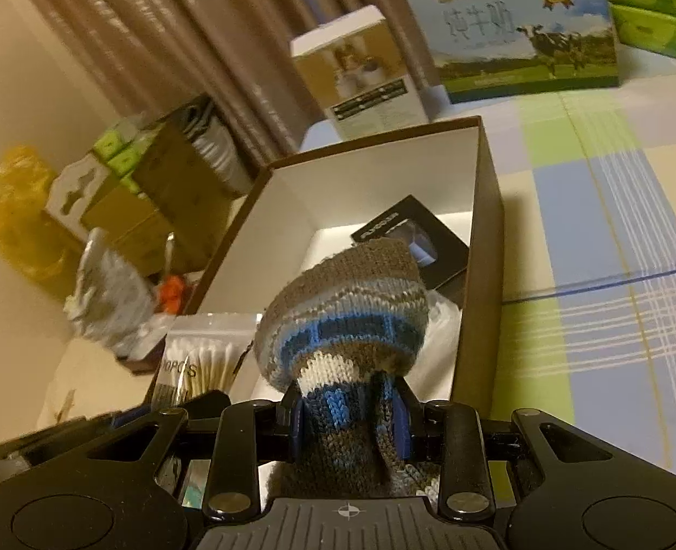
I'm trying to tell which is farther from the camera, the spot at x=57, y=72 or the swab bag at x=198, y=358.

spot at x=57, y=72

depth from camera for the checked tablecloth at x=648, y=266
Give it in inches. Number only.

11.2

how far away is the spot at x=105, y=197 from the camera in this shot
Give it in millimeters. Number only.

987

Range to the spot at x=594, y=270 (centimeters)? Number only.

31.2

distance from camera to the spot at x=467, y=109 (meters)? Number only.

0.547

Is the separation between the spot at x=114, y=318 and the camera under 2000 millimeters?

Yes.

